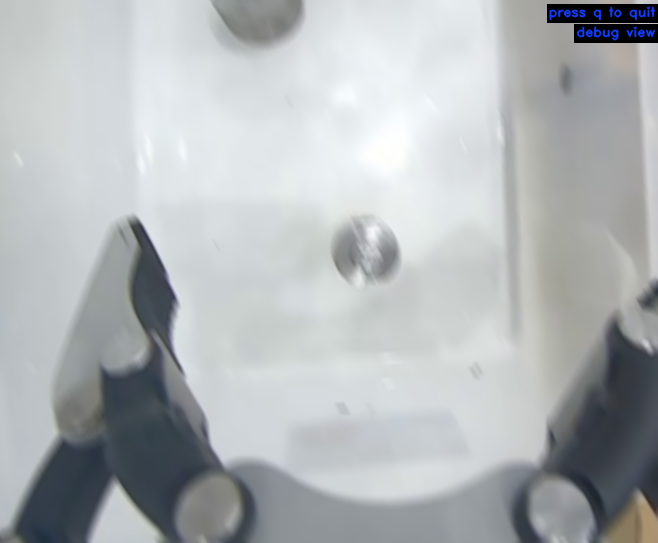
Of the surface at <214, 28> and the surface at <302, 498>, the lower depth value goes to the surface at <302, 498>.
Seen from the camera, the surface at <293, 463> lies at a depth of 23.4 cm.
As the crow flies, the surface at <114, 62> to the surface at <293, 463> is 19.6 cm.
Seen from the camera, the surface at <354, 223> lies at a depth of 21.8 cm.
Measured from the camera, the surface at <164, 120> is 21.3 cm away.
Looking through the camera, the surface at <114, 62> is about 20.9 cm away.
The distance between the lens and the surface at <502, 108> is 20.5 cm.
